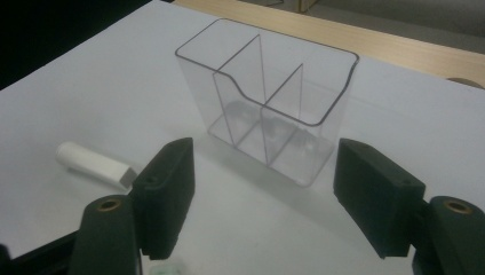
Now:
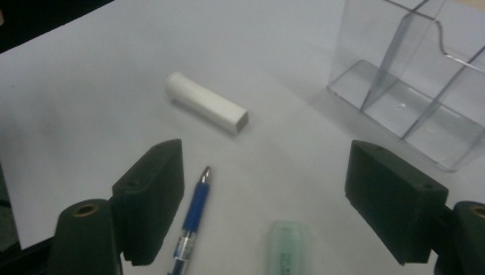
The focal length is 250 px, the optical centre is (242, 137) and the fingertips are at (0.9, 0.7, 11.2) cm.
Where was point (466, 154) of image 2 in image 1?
[320, 168]
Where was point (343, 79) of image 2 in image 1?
[220, 121]
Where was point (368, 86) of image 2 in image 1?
[239, 124]
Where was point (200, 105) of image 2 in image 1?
[88, 169]
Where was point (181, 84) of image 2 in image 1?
[69, 152]
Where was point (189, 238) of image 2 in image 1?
out of view
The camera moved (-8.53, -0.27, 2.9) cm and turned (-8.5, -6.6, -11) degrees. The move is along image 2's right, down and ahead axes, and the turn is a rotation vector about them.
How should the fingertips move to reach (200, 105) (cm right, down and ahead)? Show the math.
Match in image 1: (88, 169)
Lens distortion: small
Corrected for the turn = (88, 169) rotated by (8.5, 6.6, 11) degrees = (125, 106)
Disparity in x = 125 - 200 = -75 px
Pixels from centre = 125 - 242 = -117 px
Depth = (focal length · move right - pixels from centre · move ahead) / disparity = (250 · (-8.53) - (-117) · 2.9) / (-75) = (-2132.5 - (-339.3)) / (-75) = -1793.2 / (-75) = 23.9 cm
Right of the camera = (x - centre x) · depth / focal length = (200 - 242) · 23.9 / 250 = -4.0 cm
Down from the camera = (y - centre y) · depth / focal length = (105 - 137) · 23.9 / 250 = -3.1 cm
From the fingertips = (right, down, depth) - fingertips = (-4.0, -3.1, 23.9) - (0.9, 0.7, 11.2) = (-4.9, -3.8, 12.7) cm
Between the fingers? no
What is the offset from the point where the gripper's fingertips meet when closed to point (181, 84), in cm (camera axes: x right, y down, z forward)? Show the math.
Match in image 1: (69, 152)
Lens distortion: small
Corrected for the turn = (69, 152) rotated by (8.5, 6.6, 11) degrees = (111, 86)
Disparity in x = 111 - 181 = -70 px
Pixels from centre = 111 - 242 = -131 px
Depth = (focal length · move right - pixels from centre · move ahead) / disparity = (250 · (-8.53) - (-131) · 2.9) / (-70) = (-2132.5 - (-379.9)) / (-70) = -1752.6 / (-70) = 25.0 cm
Right of the camera = (x - centre x) · depth / focal length = (181 - 242) · 25.0 / 250 = -6.1 cm
Down from the camera = (y - centre y) · depth / focal length = (84 - 137) · 25.0 / 250 = -5.3 cm
From the fingertips = (right, down, depth) - fingertips = (-6.1, -5.3, 25.0) - (0.9, 0.7, 11.2) = (-7.0, -6.0, 13.8) cm
Between the fingers? no
